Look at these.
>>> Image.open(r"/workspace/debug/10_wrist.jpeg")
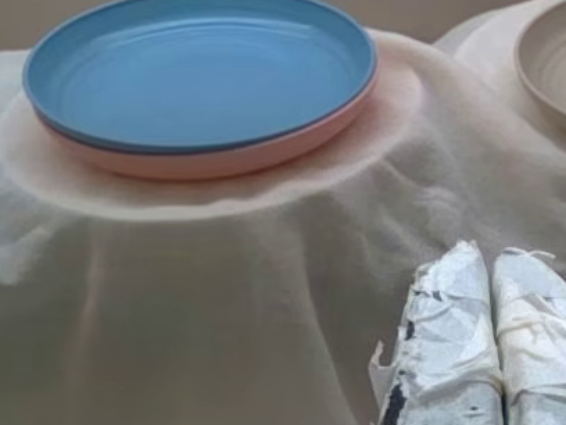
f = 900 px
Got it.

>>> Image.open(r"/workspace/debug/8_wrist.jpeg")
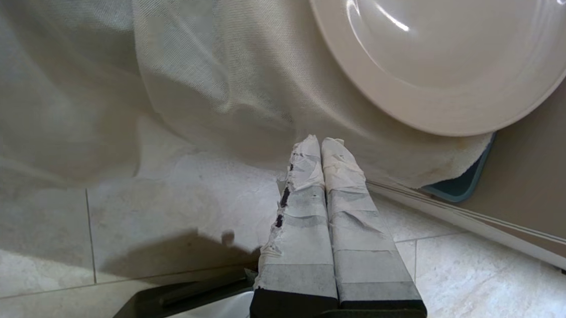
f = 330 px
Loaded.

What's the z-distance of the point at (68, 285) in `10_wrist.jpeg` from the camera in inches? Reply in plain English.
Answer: Somewhere near 17.5 in.
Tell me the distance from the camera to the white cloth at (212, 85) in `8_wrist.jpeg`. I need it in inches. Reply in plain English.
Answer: Roughly 7.7 in from the viewpoint.
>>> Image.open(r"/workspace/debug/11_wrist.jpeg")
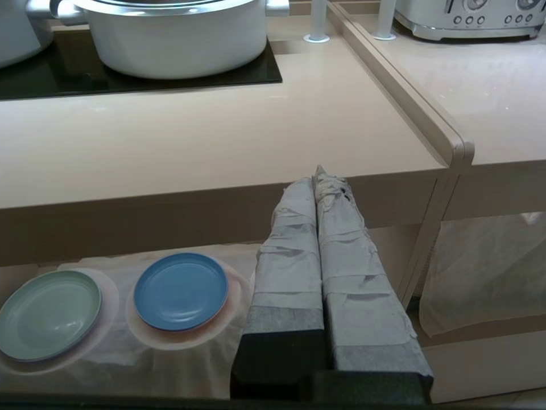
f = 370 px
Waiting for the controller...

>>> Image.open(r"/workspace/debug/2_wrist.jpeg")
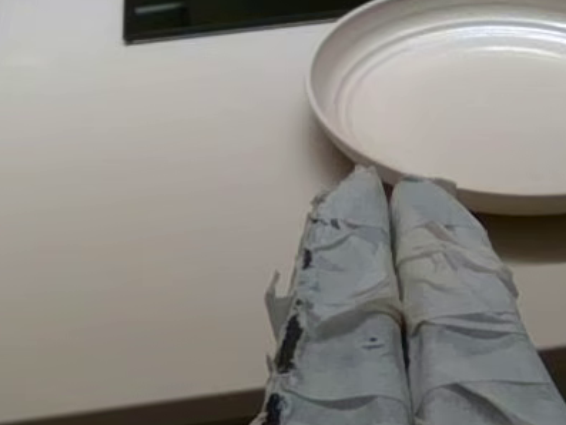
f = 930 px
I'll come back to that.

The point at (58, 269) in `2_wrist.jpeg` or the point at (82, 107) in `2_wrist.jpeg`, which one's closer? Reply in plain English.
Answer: The point at (58, 269) in `2_wrist.jpeg` is closest.
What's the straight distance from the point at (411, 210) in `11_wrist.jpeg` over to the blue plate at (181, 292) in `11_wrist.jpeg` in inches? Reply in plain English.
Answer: About 20.4 in.
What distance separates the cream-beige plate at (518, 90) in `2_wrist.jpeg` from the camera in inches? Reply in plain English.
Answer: 18.3 in.
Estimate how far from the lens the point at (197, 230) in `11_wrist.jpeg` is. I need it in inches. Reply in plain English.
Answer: 17.2 in, roughly.
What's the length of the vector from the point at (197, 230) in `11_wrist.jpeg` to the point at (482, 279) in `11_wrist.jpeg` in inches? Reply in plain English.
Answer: I get 25.6 in.
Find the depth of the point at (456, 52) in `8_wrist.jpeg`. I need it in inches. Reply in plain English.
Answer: Roughly 8.0 in.
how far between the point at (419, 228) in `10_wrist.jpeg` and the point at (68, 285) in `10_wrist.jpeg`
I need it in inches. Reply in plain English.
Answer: It comes to 6.8 in.
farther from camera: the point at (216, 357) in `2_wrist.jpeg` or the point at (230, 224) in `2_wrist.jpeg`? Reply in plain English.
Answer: The point at (230, 224) in `2_wrist.jpeg` is deeper.
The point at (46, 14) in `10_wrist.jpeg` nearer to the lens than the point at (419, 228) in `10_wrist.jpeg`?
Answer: No
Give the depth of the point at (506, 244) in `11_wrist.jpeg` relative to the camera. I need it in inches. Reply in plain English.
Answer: I'd say 28.0 in.
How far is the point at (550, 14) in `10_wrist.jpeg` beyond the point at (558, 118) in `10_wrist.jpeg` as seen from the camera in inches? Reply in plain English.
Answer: Around 3.6 in deeper.
